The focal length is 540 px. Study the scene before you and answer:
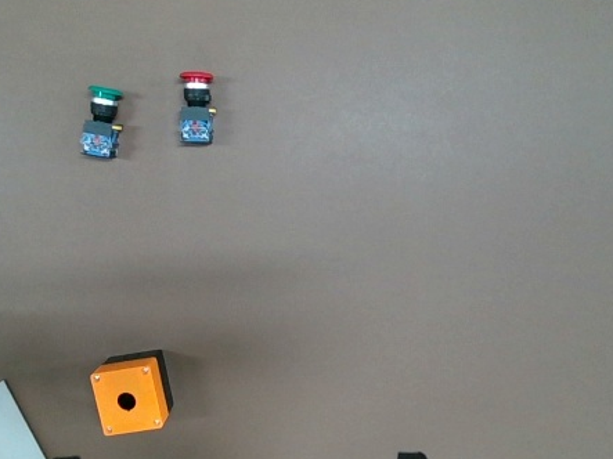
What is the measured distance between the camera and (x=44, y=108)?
627mm

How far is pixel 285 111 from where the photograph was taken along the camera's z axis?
0.635 metres

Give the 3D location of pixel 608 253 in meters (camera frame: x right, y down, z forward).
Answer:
(0.361, 0.030, 0.660)

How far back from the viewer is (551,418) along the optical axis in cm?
67.8

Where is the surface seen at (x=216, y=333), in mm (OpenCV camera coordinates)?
(-113, 131, 658)

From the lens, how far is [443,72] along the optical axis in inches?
25.04

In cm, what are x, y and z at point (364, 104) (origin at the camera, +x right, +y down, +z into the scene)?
(6.6, -14.4, 63.7)

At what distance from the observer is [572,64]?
2.095ft

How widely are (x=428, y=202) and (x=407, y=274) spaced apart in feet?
0.294

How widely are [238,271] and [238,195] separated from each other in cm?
9.2

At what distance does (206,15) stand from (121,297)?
1.148 ft

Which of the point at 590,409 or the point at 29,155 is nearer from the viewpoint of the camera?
the point at 29,155

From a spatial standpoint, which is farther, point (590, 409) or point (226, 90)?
point (590, 409)

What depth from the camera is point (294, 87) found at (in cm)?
63.3

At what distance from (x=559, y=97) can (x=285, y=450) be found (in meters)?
0.540

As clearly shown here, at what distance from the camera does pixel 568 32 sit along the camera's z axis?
2.084 feet

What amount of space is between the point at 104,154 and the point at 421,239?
385 millimetres

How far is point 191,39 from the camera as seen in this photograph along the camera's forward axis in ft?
2.050

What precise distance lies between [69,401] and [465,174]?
57.0 cm

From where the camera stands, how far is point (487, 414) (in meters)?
0.675
